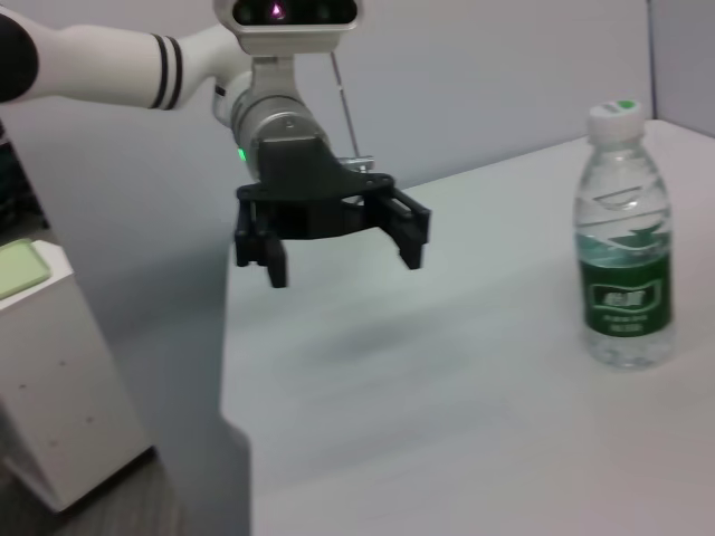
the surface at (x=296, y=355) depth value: 58.5 centimeters
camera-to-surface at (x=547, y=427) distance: 43.6 centimeters
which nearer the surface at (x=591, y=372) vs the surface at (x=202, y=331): the surface at (x=591, y=372)
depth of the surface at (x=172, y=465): 102.9 centimeters
